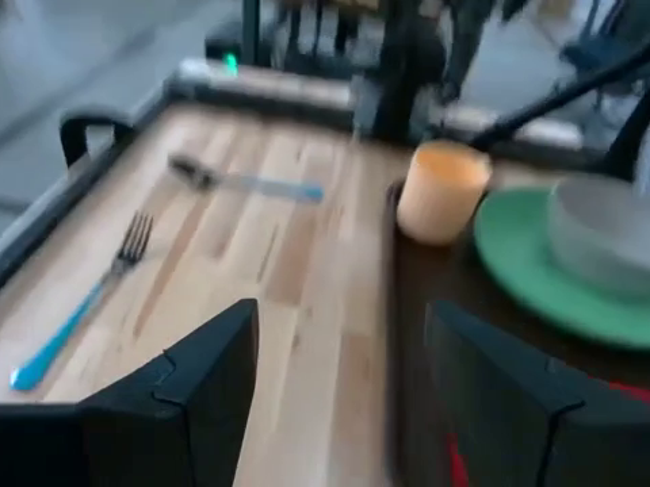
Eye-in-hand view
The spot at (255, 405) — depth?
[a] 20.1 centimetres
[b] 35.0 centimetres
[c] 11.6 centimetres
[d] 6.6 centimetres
[b]
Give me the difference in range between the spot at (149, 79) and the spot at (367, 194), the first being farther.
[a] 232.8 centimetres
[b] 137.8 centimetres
[a]
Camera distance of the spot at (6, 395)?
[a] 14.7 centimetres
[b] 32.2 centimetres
[b]
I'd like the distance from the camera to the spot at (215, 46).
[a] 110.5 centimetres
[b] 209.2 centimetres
[b]
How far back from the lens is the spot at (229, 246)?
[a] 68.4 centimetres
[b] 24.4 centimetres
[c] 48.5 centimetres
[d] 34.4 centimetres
[c]
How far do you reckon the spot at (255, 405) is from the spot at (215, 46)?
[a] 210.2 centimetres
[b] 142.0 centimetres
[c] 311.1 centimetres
[a]
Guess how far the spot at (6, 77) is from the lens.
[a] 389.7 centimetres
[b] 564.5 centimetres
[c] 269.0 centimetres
[c]
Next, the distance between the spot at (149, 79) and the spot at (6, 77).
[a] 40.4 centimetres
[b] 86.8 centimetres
[b]
